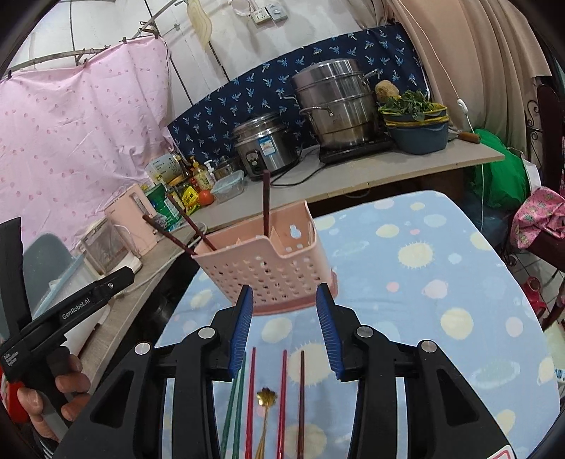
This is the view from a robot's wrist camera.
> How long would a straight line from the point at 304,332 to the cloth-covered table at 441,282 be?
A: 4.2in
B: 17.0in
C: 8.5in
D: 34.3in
C
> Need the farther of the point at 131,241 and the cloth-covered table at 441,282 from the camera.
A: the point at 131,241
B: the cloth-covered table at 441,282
A
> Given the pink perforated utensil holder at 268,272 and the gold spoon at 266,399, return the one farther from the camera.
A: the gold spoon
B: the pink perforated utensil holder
B
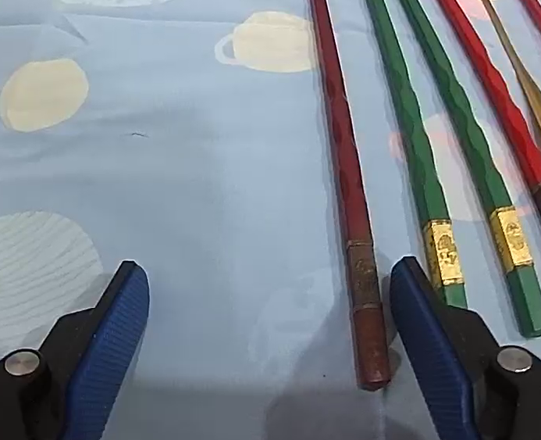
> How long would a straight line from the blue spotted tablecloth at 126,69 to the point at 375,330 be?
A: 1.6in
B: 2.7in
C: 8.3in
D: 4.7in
D
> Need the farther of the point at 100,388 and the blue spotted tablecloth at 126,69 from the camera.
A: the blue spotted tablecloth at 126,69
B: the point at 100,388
A
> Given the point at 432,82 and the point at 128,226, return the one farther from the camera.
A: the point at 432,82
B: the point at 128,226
A
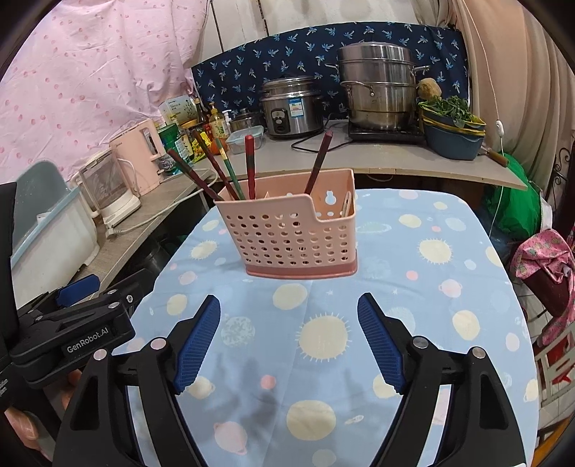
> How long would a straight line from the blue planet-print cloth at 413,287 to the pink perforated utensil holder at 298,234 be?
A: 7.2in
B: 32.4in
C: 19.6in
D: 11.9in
A
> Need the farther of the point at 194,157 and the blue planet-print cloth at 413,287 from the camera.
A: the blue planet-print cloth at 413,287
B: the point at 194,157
B
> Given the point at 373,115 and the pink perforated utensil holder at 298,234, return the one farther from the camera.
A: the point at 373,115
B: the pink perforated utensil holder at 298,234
A
